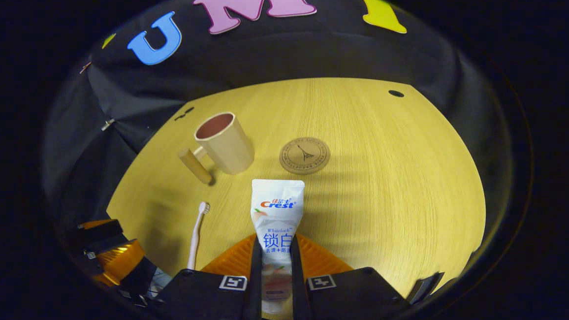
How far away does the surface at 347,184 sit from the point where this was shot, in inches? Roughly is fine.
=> 8 inches
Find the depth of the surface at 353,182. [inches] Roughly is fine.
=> 8 inches
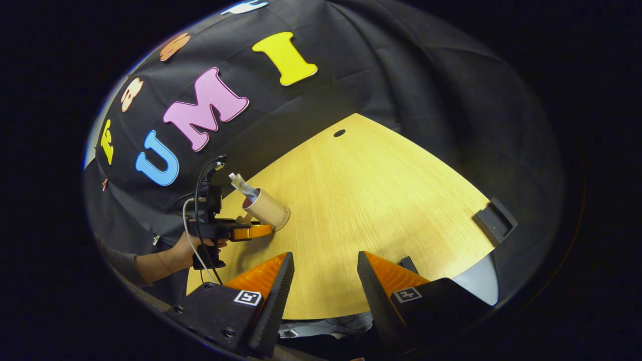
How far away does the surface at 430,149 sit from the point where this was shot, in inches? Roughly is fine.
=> 22 inches
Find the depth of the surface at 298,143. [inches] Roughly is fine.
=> 28 inches
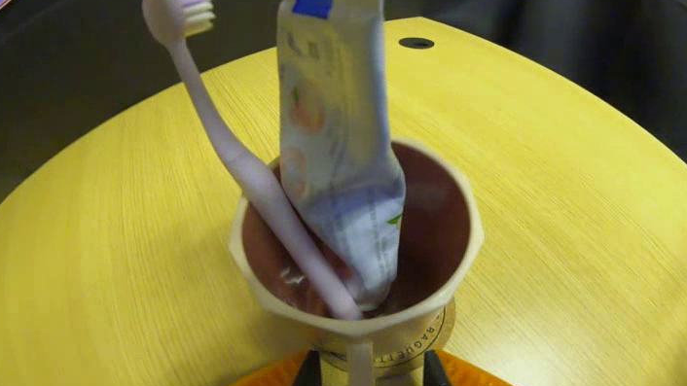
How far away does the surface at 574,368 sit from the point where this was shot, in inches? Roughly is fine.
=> 5 inches
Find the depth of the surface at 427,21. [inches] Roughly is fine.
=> 20 inches
